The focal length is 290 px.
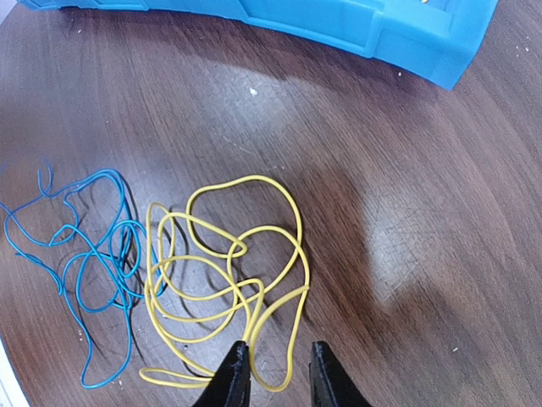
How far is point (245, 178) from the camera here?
144mm

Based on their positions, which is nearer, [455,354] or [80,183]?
[455,354]

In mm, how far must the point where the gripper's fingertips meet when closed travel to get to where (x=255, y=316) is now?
47

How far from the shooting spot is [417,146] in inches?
5.16

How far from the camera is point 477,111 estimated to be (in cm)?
12.4

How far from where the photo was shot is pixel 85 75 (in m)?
0.20

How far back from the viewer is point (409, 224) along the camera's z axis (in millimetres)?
128

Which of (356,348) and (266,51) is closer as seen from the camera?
(356,348)

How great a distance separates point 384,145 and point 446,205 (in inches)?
1.72

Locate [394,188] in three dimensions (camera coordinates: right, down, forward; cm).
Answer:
(5.8, -0.6, 13.2)

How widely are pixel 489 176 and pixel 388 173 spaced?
58 millimetres

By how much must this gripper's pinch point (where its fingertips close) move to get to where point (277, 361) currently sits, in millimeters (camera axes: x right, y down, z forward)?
(-1, 29, 43)

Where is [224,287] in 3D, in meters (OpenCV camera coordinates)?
(-0.027, 0.045, 0.146)

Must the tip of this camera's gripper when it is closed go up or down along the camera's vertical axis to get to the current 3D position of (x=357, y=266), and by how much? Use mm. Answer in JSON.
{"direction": "up", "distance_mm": 23}

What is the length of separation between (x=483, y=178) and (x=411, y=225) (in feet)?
0.16

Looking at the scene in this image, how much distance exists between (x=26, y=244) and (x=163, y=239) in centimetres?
16.8

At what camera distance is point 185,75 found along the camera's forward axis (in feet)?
0.55

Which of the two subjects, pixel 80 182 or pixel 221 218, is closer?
pixel 221 218

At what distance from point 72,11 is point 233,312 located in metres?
0.36

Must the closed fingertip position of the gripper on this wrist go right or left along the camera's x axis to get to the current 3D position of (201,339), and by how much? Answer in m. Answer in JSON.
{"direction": "left", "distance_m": 0.042}

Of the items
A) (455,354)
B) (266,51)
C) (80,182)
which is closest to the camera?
(455,354)

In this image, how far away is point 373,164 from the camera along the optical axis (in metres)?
0.14

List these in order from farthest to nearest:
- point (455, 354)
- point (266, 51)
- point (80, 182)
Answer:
point (80, 182) → point (266, 51) → point (455, 354)

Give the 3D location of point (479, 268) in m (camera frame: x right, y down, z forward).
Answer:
(0.103, 0.034, 0.117)

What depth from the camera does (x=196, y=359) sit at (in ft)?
0.48

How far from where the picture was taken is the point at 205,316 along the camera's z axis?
0.15 meters

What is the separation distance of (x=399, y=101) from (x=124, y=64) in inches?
7.66
